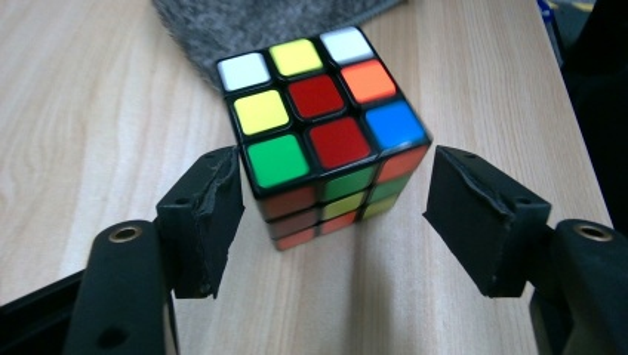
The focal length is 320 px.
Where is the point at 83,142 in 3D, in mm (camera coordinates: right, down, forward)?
(-117, -18, 162)

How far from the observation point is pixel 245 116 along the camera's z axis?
0.09m

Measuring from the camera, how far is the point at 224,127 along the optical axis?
0.17 meters

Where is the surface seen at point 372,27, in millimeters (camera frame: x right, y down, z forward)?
(37, -95, 202)

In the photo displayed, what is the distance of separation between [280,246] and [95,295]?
0.260 ft

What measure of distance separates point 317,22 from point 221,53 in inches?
2.25

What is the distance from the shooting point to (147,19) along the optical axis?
0.20 m

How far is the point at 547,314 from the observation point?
0.06 meters

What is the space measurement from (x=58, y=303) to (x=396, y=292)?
0.359 ft

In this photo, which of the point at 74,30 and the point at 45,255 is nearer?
the point at 45,255

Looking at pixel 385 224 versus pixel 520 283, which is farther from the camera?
pixel 385 224

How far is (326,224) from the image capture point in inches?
4.95

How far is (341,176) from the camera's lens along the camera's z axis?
0.09 meters

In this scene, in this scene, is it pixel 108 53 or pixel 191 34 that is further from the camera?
pixel 108 53

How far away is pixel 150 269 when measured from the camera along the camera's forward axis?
58 millimetres

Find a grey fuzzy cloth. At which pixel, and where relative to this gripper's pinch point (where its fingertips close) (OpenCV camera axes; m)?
(274, 22), offset (-0.031, -0.086, 0.063)

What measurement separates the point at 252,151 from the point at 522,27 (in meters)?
0.21

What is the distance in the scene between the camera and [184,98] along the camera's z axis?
0.574 feet
